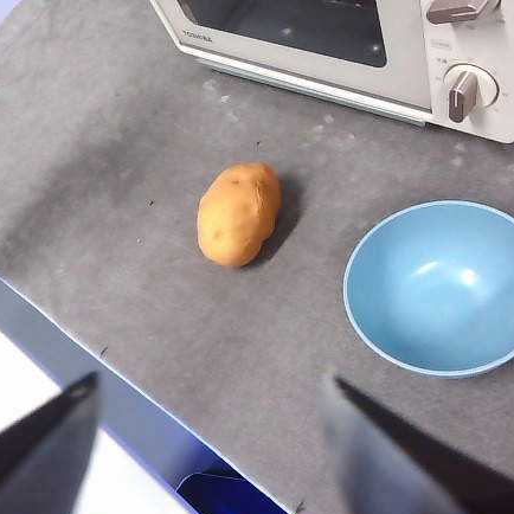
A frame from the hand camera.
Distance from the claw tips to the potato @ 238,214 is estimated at 30.7 cm.
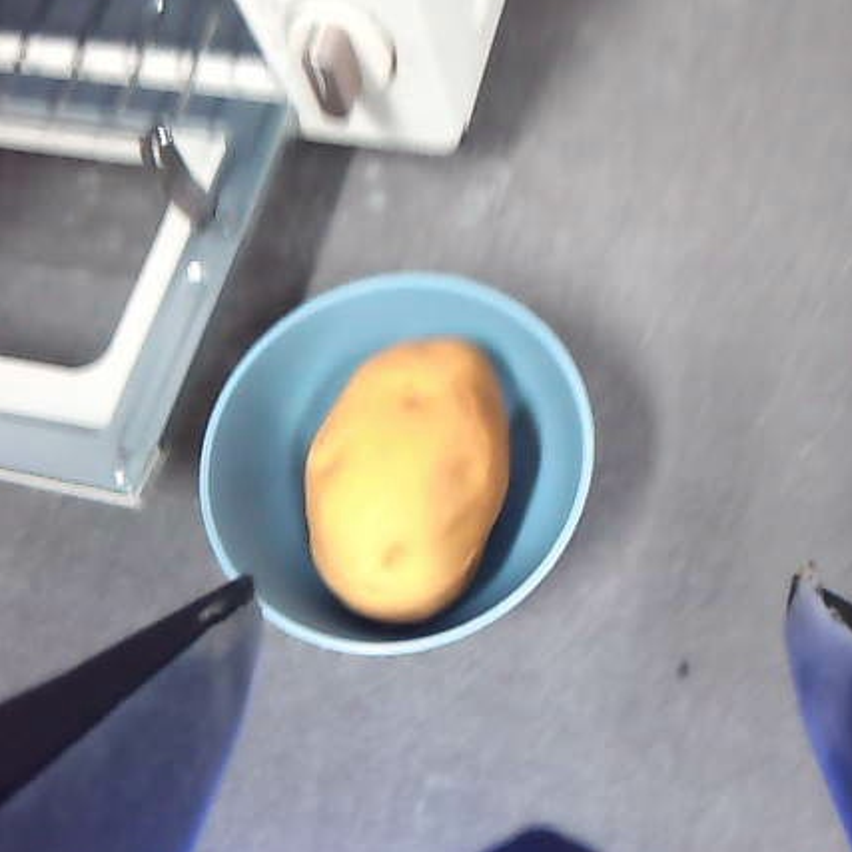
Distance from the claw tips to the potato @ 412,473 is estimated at 13.8 cm.
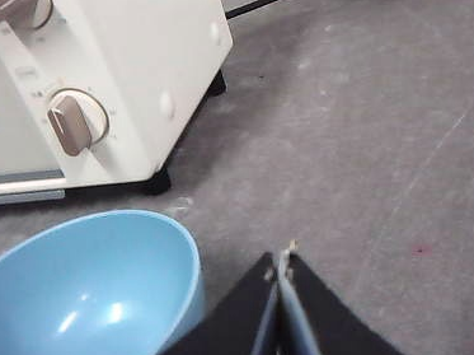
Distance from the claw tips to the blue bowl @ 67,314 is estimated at 20.3 cm.
